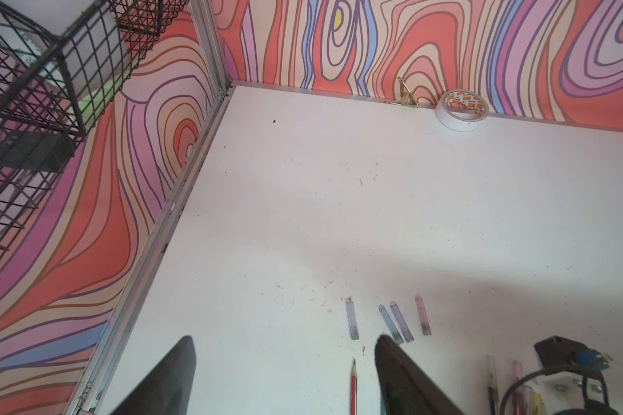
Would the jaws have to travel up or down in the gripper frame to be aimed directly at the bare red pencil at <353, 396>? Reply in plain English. Move the gripper down.
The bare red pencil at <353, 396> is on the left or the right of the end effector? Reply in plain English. Going by the photo, right.
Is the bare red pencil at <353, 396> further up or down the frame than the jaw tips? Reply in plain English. In the frame, the bare red pencil at <353, 396> appears further down.
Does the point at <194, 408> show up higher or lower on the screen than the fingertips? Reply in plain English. In the picture, the point at <194, 408> appears lower than the fingertips.
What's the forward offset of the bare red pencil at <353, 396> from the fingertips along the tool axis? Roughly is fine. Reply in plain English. Looks like 12 cm.
